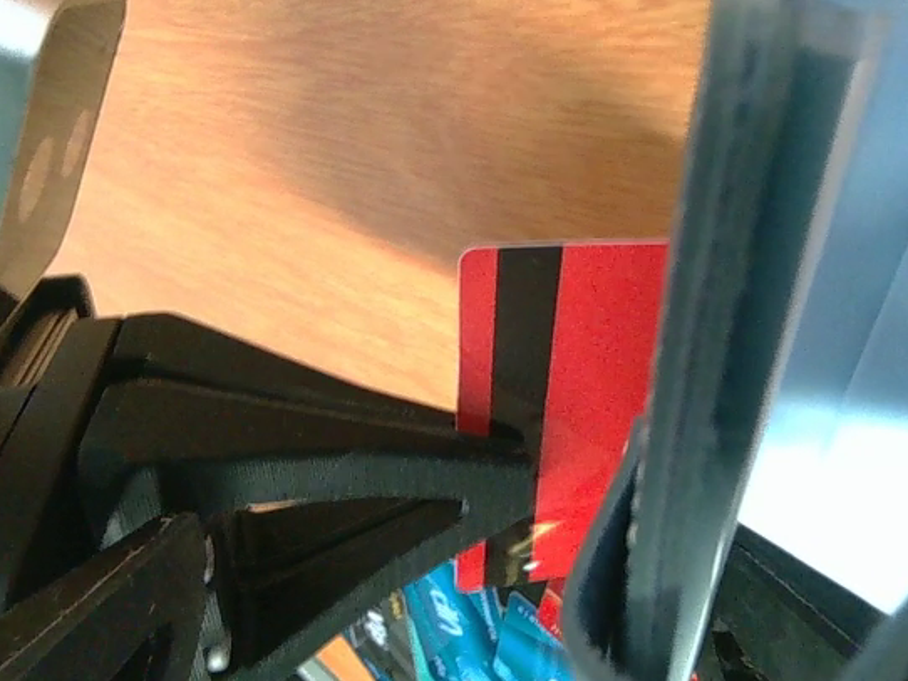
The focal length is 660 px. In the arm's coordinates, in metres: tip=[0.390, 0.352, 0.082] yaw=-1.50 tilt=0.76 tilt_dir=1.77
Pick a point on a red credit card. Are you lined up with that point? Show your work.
Red credit card: pixel (560, 319)
Where the gripper would land if lowered straight down: (623, 392)
Gap right in the picture ≈ -0.011 m
Gap up in the picture ≈ 0.016 m
Picture right, in the arm's axes = (cos(yaw), sin(yaw)) = (cos(-1.50), sin(-1.50)) = (0.071, -0.997)
Picture up, in the arm's axes = (-sin(yaw), cos(yaw)) = (0.997, 0.071)
Move = gap right · picture right + gap up · picture up = -0.011 · (0.071, -0.997) + 0.016 · (0.997, 0.071) = (0.015, 0.012) m
Goal = tip + move = (0.390, 0.352) + (0.015, 0.012) = (0.405, 0.364) m
Distance to move = √(0.015² + 0.012²) = 0.019 m
Lined up (within 0.02 m)? 0.019 < 0.02, so yes
